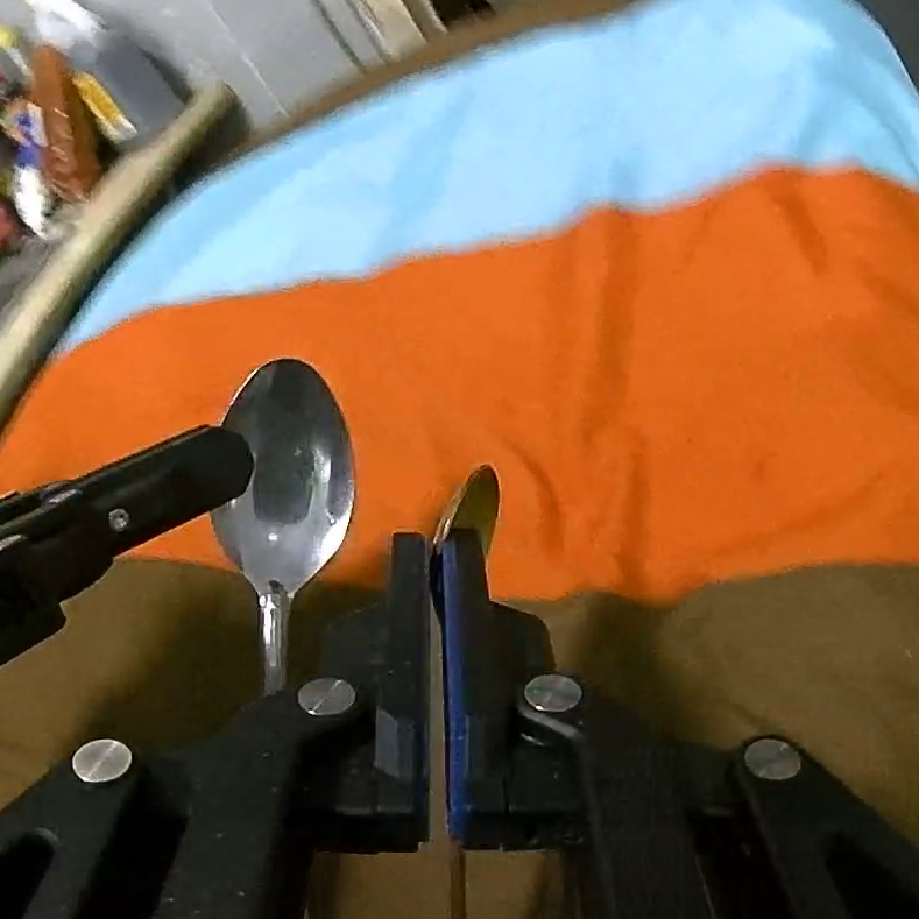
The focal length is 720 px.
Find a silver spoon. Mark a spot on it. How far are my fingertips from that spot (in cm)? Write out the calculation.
Where the fingertips would meet: at (424, 568), depth ≈ 12.9 cm
Silver spoon: at (288, 523), depth ≈ 17.1 cm
Forward = object depth − fingertip depth = 17.1 − 12.9 = 4.2 cm
Right of the fingertips ≈ -3.3 cm
Down from the fingertips ≈ 0.1 cm
Distance = √(forward² + right² + down²) = √(4.2² + (-3.3)² + 0.1²) = 5.3 cm
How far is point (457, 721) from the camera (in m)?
0.080
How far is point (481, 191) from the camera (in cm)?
31.0
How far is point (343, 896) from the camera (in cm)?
13.8
